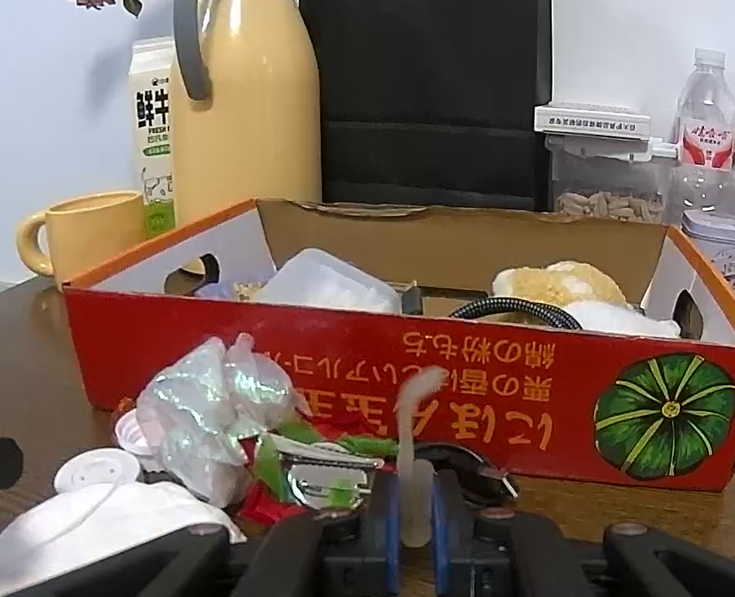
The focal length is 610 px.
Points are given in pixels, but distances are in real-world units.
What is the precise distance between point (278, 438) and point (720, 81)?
55.5cm

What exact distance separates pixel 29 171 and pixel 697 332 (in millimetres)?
1074

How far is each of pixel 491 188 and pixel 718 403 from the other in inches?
14.63

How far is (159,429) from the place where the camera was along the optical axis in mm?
215

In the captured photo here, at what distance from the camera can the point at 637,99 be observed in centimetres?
57.3

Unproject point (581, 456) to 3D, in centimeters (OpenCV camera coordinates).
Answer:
(8.7, 6.4, 23.1)

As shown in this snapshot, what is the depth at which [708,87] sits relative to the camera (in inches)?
20.09

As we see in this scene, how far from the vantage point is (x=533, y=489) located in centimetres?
23.4

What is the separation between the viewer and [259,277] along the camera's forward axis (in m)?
0.473

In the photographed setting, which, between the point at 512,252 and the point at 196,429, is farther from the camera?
the point at 512,252

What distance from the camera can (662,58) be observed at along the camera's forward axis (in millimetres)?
547

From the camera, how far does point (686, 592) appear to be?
0.202ft

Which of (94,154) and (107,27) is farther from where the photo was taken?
(94,154)

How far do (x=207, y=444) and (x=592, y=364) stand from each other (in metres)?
0.144

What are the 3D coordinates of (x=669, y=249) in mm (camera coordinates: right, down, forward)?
(208, -37, 383)

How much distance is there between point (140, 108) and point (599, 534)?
595 mm

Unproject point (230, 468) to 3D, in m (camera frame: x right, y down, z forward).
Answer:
(-0.051, 0.061, 0.211)

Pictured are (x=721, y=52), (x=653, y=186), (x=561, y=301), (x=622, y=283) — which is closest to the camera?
(x=561, y=301)

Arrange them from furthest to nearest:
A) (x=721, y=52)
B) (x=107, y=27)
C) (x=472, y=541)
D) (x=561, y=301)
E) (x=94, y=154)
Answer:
(x=94, y=154) > (x=107, y=27) > (x=721, y=52) > (x=561, y=301) > (x=472, y=541)

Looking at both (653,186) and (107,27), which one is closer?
(653,186)

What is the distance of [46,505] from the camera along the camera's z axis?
0.660 feet

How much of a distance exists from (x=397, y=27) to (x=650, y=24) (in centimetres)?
26.6

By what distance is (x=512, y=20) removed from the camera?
49.1 cm
